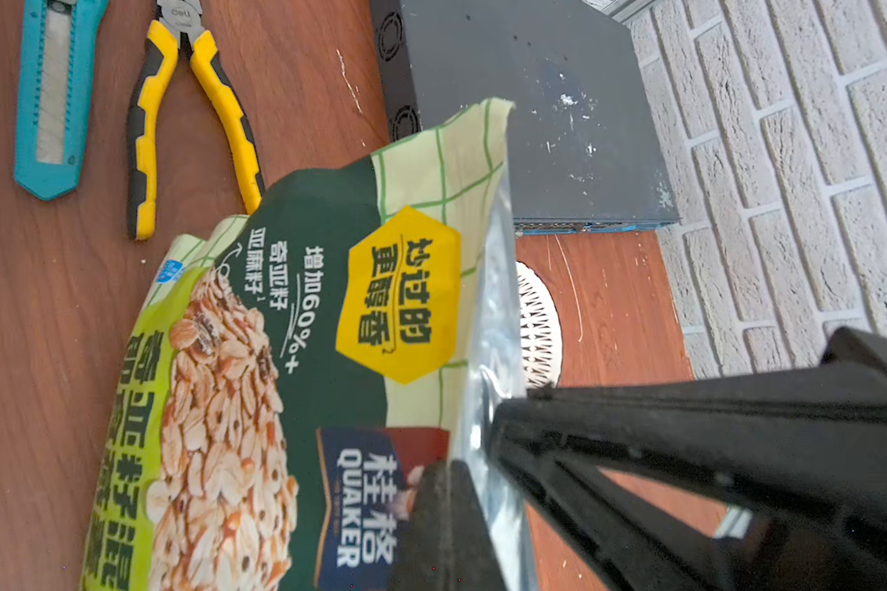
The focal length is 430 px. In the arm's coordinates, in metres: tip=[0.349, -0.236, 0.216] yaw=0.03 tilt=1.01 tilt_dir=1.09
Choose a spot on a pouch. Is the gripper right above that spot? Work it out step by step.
Pouch: at (310, 368)
Where the gripper would land: (391, 464)
Gap right in the picture ≈ -0.013 m
Gap up in the picture ≈ 0.024 m
Picture right, in the arm's axes = (cos(yaw), sin(yaw)) = (cos(0.03), sin(0.03)) = (1.000, 0.030)
Picture up, in the arm's axes = (-sin(yaw), cos(yaw)) = (-0.030, 1.000)
Move = gap right × picture right + gap up × picture up = -0.013 × (1.000, 0.030) + 0.024 × (-0.030, 1.000) = (-0.014, 0.024) m
New position = tip + move = (0.349, -0.236) + (-0.014, 0.024) = (0.335, -0.212) m
Distance to move = √((-0.014)² + 0.024²) = 0.028 m
Lined up (within 0.02 m)? 0.028 ≥ 0.02, so no
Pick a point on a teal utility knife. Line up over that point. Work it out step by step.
Teal utility knife: at (60, 57)
Where the gripper would land: (391, 464)
Gap right in the picture ≈ -0.117 m
Gap up in the picture ≈ 0.180 m
Picture right, in the arm's axes = (cos(yaw), sin(yaw)) = (cos(0.03), sin(0.03)) = (1.000, 0.030)
Picture up, in the arm's axes = (-sin(yaw), cos(yaw)) = (-0.030, 1.000)
Move = gap right × picture right + gap up × picture up = -0.117 × (1.000, 0.030) + 0.180 × (-0.030, 1.000) = (-0.122, 0.176) m
New position = tip + move = (0.349, -0.236) + (-0.122, 0.176) = (0.227, -0.060) m
Distance to move = √((-0.122)² + 0.176²) = 0.214 m
Lined up before the move (within 0.02 m)? 0.214 ≥ 0.02, so no
